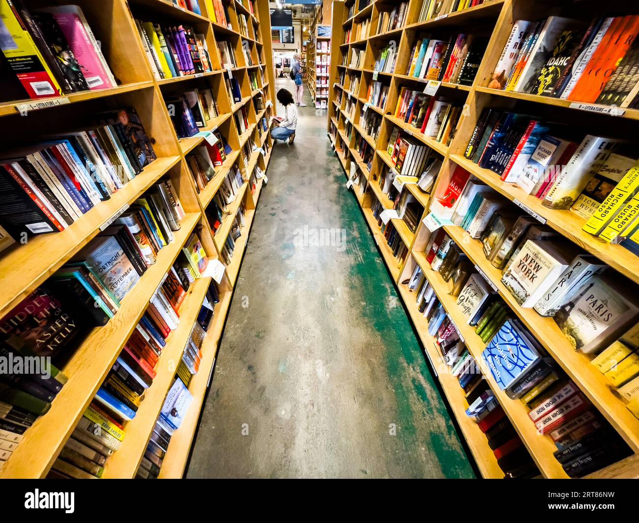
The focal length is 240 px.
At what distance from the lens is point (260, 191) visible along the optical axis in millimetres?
3566

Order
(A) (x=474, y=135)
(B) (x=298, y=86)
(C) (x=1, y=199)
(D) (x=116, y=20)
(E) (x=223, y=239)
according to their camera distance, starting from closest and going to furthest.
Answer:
(C) (x=1, y=199), (D) (x=116, y=20), (A) (x=474, y=135), (E) (x=223, y=239), (B) (x=298, y=86)

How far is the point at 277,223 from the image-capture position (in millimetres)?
2980

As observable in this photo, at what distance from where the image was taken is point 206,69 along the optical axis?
5.67 feet

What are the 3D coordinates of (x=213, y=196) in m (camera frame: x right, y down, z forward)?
(-0.75, -0.46, 1.68)

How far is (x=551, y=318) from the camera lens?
0.91 m

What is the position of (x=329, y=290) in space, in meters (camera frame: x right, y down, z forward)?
(0.08, 0.26, 2.11)

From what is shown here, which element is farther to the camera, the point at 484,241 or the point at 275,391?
the point at 275,391

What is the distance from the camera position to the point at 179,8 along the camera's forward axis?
50.4 inches

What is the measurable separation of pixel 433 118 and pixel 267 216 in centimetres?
211

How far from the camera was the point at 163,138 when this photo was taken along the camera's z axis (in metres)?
1.18

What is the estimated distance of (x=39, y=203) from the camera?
700 mm

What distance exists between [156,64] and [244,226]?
1527 millimetres

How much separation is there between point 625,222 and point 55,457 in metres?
1.62

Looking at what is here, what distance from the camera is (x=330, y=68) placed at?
498cm

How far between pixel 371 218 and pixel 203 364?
2.24 metres

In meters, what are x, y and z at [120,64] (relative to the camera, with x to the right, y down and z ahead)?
(-0.82, -0.82, 0.99)

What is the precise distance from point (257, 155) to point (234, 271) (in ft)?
6.11

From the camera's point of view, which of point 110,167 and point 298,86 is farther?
point 298,86

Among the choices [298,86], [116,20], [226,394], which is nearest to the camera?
[116,20]

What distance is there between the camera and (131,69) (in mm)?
996

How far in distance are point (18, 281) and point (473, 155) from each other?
176 centimetres

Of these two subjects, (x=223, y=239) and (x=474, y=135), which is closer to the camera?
(x=474, y=135)
